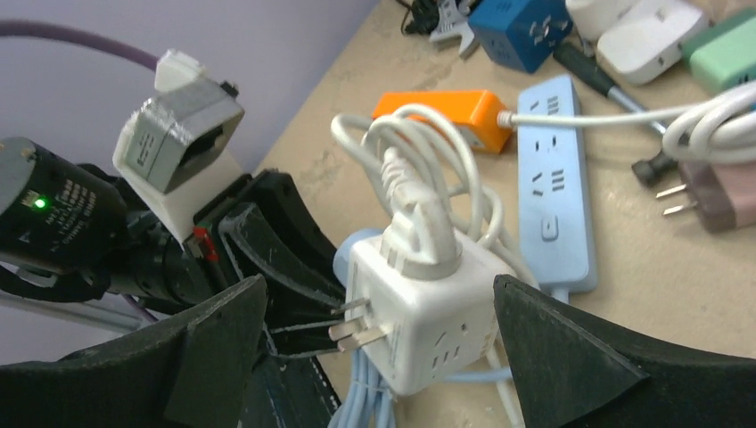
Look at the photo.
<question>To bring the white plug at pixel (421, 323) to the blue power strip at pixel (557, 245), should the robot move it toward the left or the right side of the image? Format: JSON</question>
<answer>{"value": "right"}</answer>
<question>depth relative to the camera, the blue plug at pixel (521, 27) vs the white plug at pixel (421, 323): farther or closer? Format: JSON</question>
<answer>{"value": "farther"}</answer>
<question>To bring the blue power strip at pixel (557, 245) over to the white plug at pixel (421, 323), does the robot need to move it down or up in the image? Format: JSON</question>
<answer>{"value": "down"}</answer>
